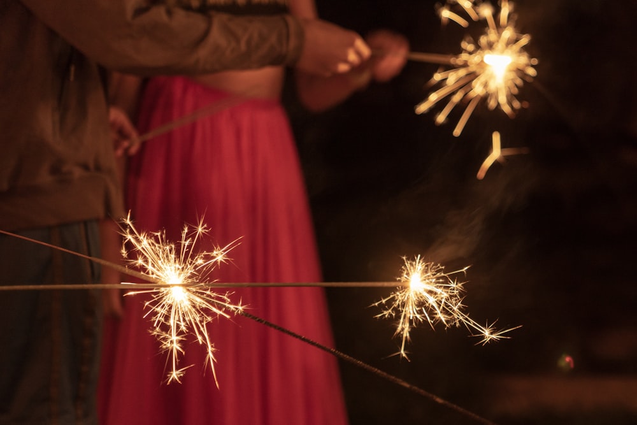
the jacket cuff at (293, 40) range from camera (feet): 5
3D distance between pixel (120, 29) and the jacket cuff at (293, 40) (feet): 1
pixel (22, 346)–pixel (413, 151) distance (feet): 3
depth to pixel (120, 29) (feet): 5
